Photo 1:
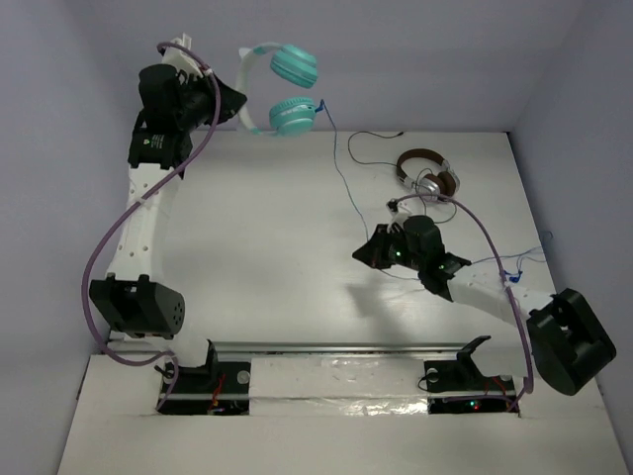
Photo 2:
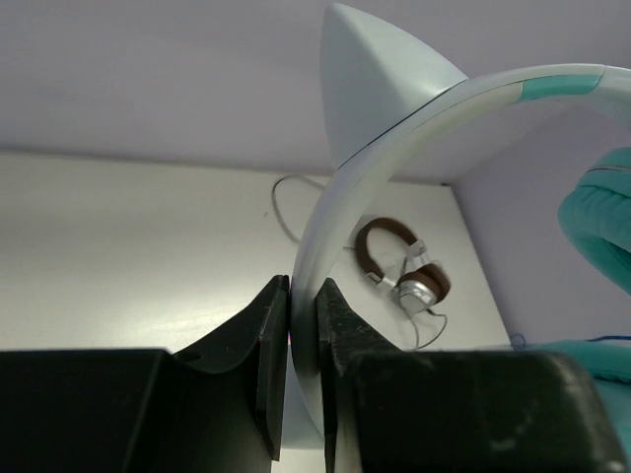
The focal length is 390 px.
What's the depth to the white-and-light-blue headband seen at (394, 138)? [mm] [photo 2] approx. 111 mm
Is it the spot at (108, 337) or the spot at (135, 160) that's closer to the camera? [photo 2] the spot at (108, 337)
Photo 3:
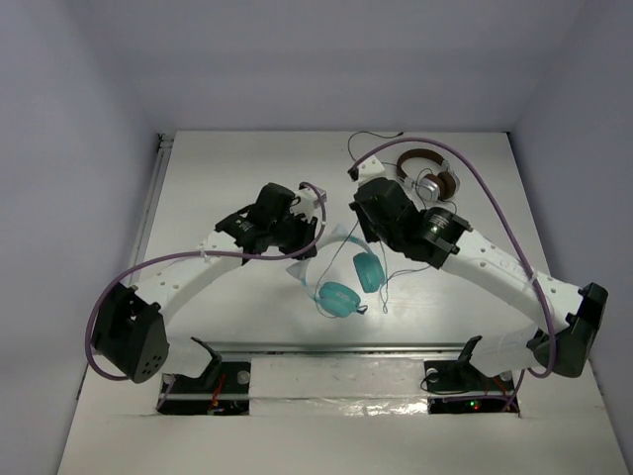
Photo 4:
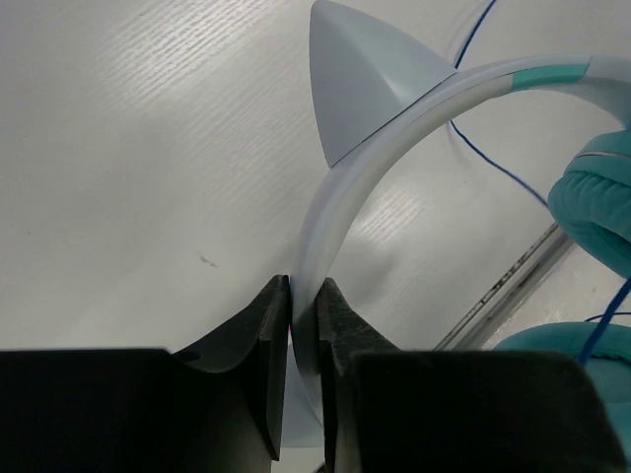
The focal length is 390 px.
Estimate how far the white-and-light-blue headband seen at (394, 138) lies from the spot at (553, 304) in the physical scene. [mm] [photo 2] approx. 867 mm
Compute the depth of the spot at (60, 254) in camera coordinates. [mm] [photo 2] approx. 460 mm
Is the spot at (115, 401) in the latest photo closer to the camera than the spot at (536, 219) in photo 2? yes
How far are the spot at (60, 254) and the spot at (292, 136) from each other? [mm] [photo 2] approx. 357 mm
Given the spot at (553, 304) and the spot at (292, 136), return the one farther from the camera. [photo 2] the spot at (553, 304)
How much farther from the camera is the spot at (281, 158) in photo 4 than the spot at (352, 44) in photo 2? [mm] 149 mm
